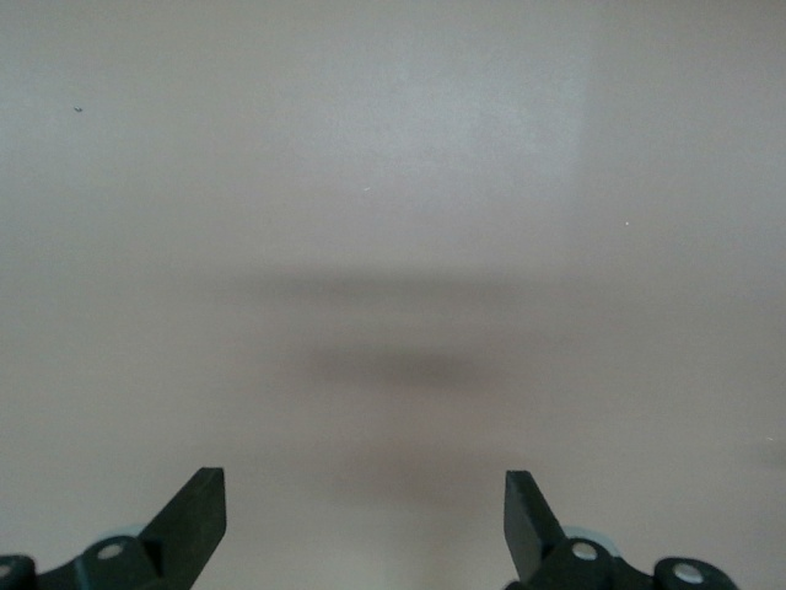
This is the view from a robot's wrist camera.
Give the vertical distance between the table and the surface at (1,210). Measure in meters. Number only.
0.000

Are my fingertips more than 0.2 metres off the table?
Yes.

